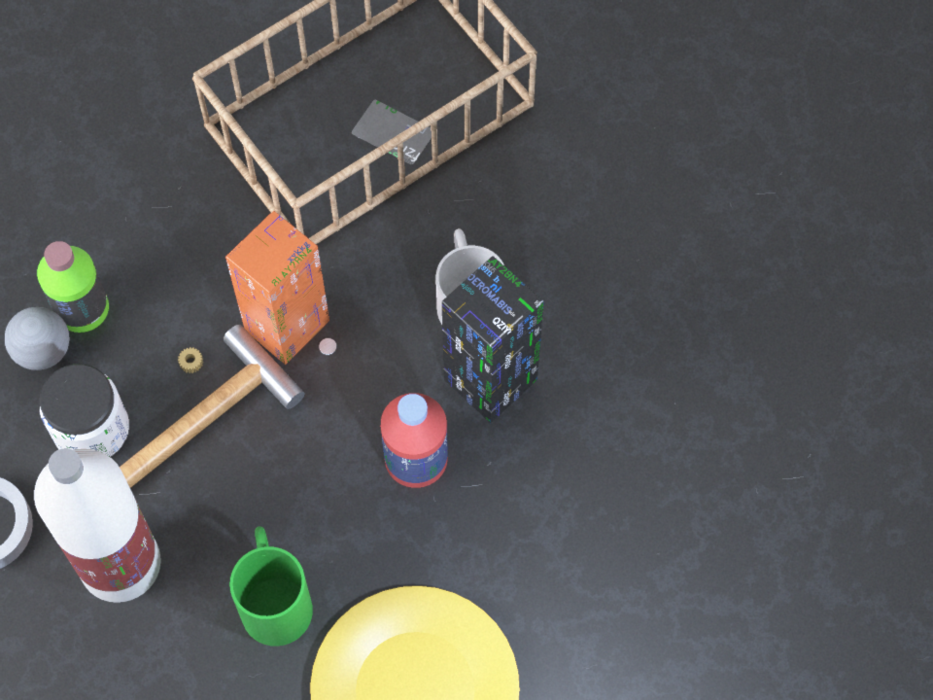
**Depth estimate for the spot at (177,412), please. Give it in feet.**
7.1 ft

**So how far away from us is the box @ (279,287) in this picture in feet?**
6.6 ft

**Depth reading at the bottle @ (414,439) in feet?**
6.6 ft

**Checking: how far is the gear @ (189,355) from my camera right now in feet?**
7.1 ft

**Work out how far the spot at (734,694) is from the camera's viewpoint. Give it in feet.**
6.7 ft

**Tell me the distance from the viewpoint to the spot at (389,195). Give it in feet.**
7.4 ft

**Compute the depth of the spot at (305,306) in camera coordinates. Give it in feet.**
6.9 ft

